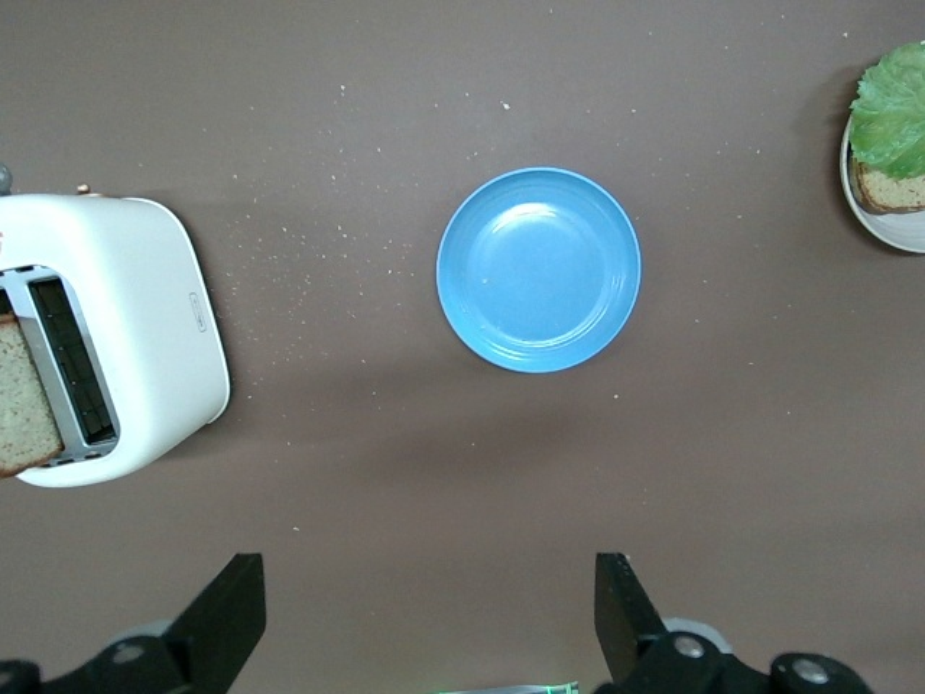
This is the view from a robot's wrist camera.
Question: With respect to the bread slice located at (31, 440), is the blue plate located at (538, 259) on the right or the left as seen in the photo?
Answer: right

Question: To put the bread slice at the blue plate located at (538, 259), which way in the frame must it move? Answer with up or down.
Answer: up

